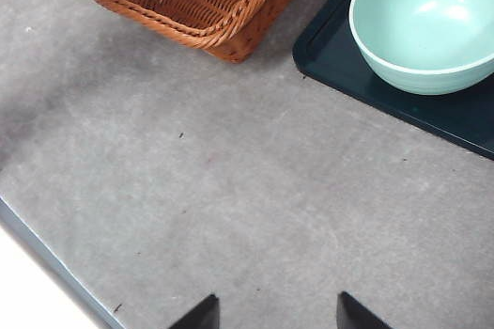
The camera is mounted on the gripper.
To be in line with the teal bowl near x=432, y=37, the fingertips should slide 12.5 cm right.
The forward offset of the teal bowl from the gripper's fingertips along the gripper's axis is 26.4 cm.
The tool-frame vertical offset from the gripper line to the teal bowl comes out to 7.5 cm up.
